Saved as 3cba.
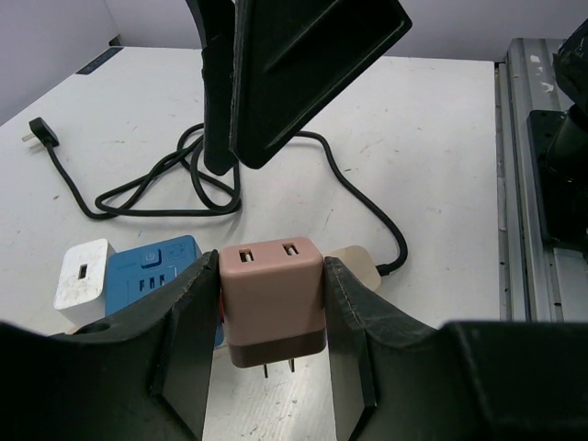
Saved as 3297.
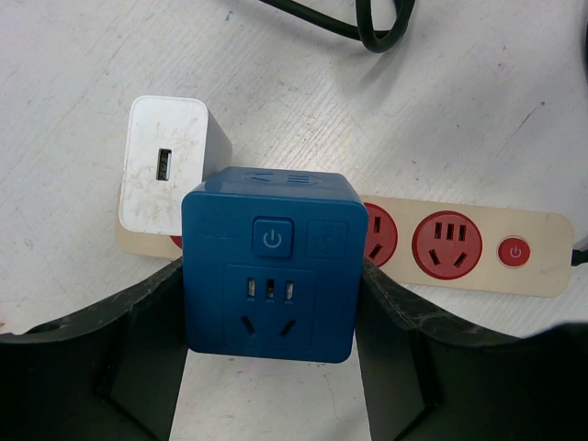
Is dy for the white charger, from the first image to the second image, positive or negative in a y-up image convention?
positive
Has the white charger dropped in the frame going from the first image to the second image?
no
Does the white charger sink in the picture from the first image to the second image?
no
